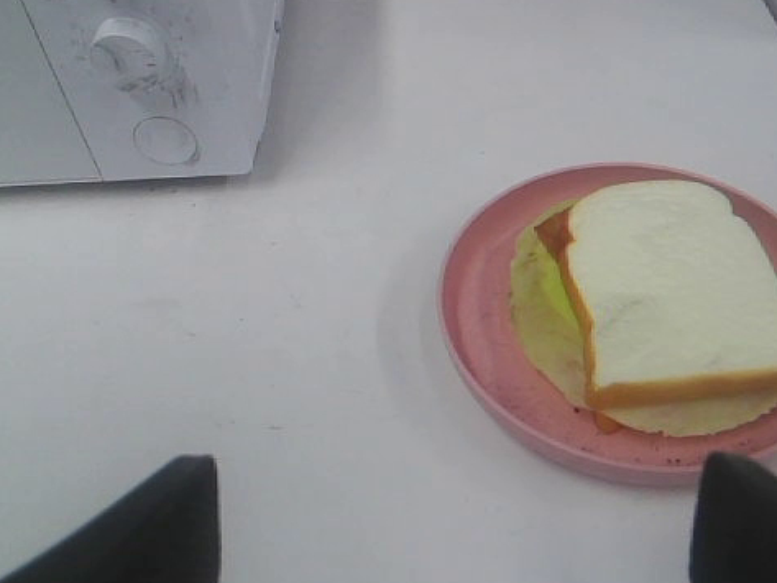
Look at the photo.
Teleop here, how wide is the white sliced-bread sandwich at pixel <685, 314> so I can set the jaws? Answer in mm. A grasp on the white sliced-bread sandwich at pixel <685, 314> requires a jaw opening of about 104 millimetres.
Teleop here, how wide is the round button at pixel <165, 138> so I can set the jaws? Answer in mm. A grasp on the round button at pixel <165, 138> requires a jaw opening of about 36 millimetres.
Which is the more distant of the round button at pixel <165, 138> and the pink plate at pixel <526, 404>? Of the round button at pixel <165, 138> and the pink plate at pixel <526, 404>, the one sitting further away is the round button.
